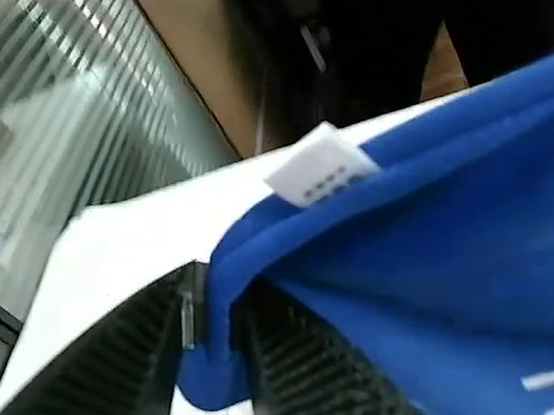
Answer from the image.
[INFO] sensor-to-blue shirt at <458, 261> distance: 0.143 m
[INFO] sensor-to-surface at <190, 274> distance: 0.128 m
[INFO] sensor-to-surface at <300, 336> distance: 0.108 m
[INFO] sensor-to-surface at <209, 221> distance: 0.662 m
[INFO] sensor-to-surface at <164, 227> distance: 0.696 m
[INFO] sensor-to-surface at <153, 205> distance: 0.746 m
